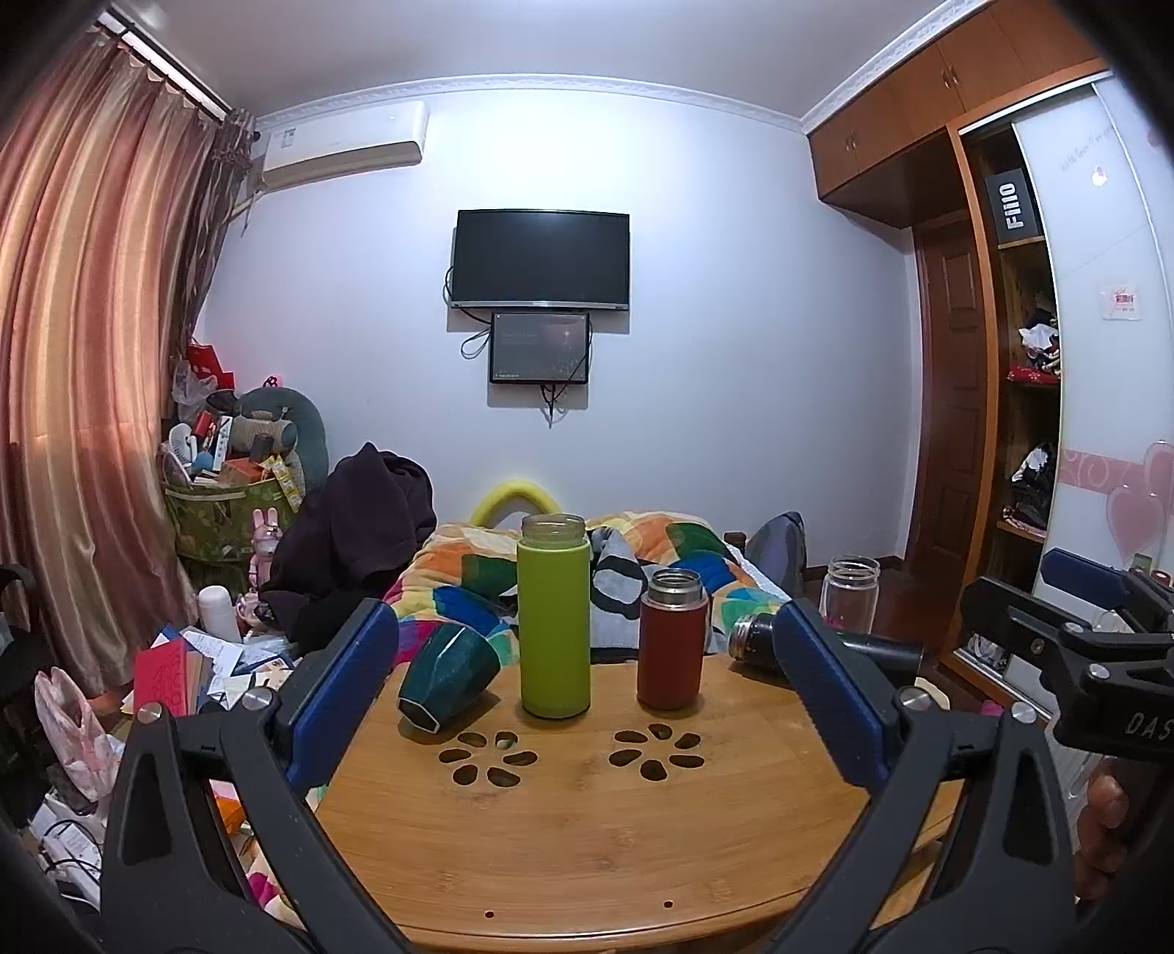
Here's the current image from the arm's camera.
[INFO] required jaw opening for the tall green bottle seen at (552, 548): 0.06 m
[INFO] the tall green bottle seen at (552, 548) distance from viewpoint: 0.35 m
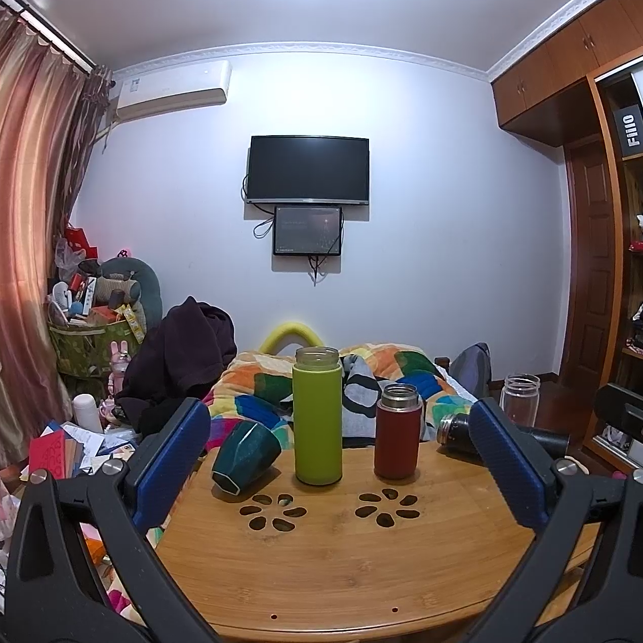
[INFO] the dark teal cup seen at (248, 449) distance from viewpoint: 0.35 m
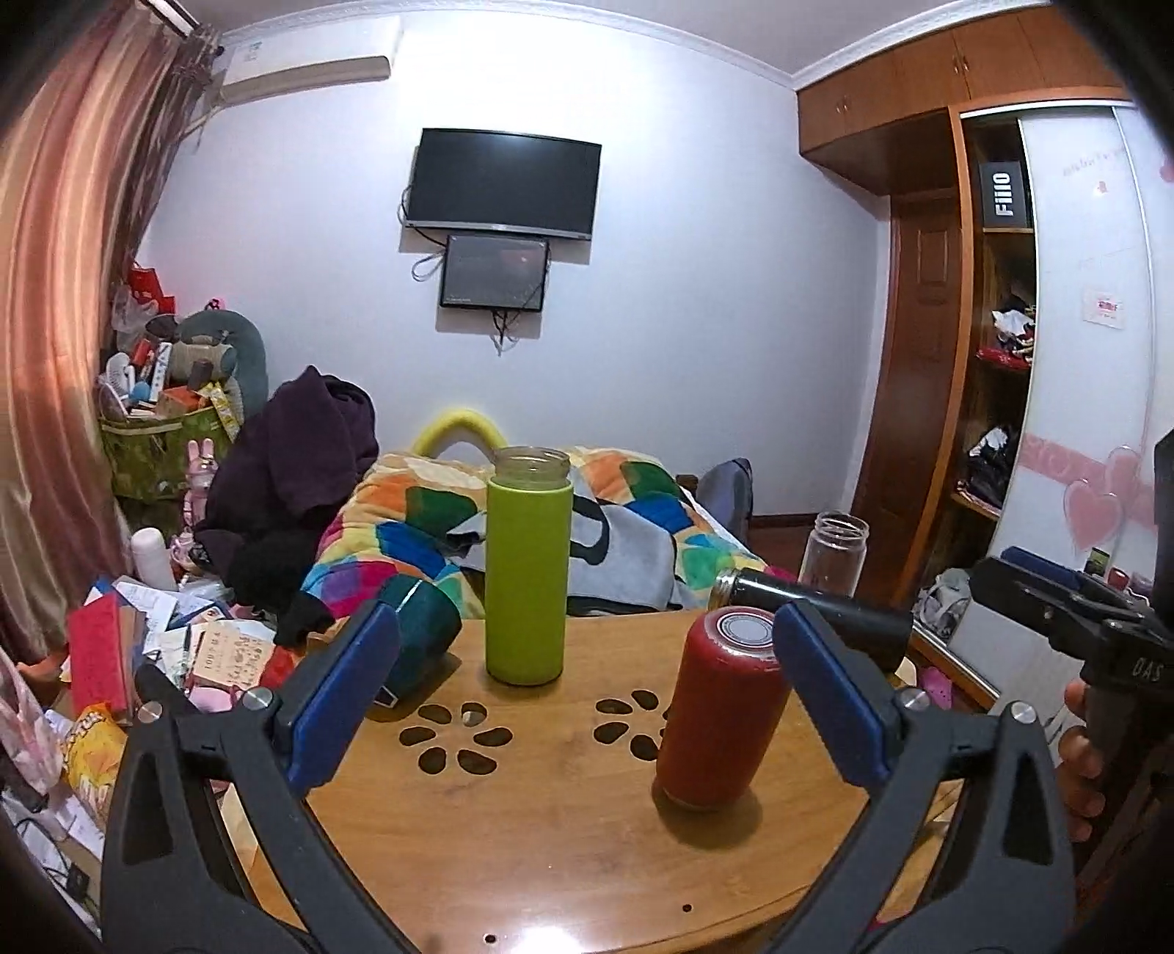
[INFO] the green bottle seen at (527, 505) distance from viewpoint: 0.29 m
